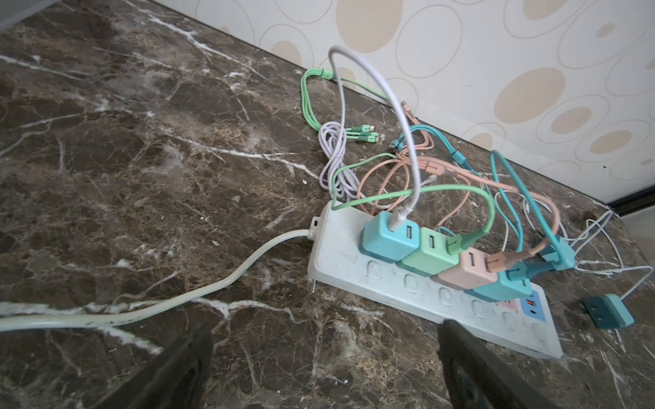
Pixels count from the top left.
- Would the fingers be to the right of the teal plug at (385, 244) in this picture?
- no
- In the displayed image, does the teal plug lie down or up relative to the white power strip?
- up
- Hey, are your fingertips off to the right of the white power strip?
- no
